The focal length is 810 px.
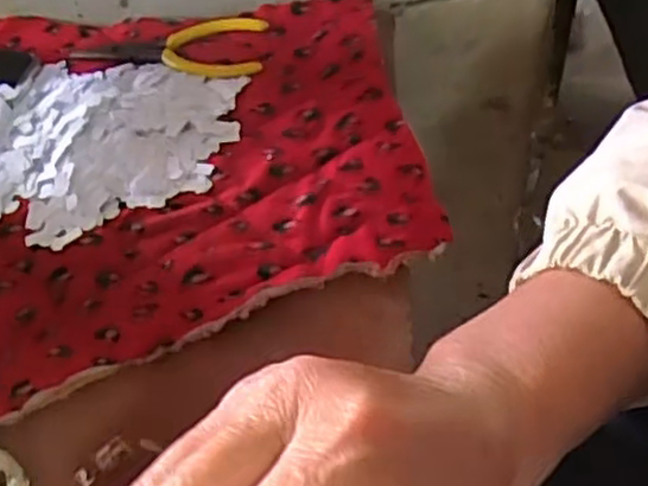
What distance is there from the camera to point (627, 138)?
335 millimetres

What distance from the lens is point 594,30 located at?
1.356 metres

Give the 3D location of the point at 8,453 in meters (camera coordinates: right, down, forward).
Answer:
(-0.138, 0.093, 0.349)

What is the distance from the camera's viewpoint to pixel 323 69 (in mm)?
481

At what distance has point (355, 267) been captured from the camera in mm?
390

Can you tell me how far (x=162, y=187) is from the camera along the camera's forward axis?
0.433 meters

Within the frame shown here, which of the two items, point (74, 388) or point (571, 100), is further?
point (571, 100)

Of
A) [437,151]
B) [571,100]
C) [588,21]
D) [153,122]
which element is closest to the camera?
[153,122]

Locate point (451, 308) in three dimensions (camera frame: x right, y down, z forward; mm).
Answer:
(122, 63, 787)

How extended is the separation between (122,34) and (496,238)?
382 mm

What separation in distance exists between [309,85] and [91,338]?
193 mm

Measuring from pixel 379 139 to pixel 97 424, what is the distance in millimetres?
206

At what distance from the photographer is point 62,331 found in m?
0.382

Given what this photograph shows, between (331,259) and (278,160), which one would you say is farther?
(278,160)

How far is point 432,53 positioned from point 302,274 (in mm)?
231

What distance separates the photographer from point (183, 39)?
50.7 cm

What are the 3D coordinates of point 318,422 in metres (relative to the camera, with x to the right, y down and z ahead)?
(-0.001, 0.043, 0.195)

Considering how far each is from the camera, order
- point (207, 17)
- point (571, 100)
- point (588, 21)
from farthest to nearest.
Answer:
point (571, 100)
point (588, 21)
point (207, 17)

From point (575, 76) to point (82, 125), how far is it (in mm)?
1150

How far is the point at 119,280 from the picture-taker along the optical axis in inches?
15.67

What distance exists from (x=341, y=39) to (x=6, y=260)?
23.3 centimetres

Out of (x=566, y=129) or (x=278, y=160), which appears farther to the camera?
(x=566, y=129)

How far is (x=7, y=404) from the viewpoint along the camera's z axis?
14.12 inches
